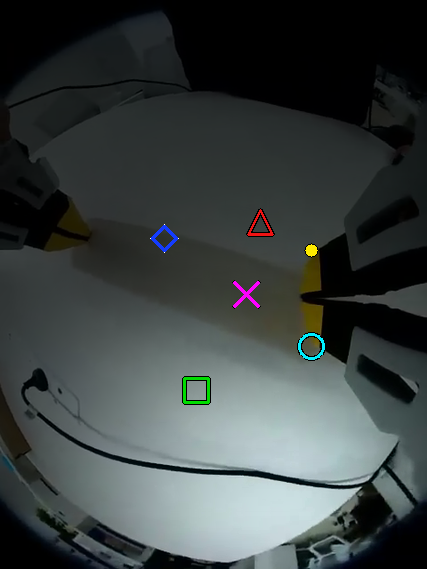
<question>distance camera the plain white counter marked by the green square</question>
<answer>5.8 inches</answer>
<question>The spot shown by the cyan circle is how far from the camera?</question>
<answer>5.5 inches</answer>
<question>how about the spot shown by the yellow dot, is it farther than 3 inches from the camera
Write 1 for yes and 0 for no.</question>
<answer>1</answer>
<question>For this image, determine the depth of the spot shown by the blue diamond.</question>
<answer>6.6 inches</answer>
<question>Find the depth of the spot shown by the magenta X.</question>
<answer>6.0 inches</answer>
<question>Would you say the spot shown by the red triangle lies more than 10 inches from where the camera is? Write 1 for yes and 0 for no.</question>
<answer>0</answer>
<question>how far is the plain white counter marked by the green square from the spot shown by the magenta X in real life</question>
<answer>3.7 inches</answer>
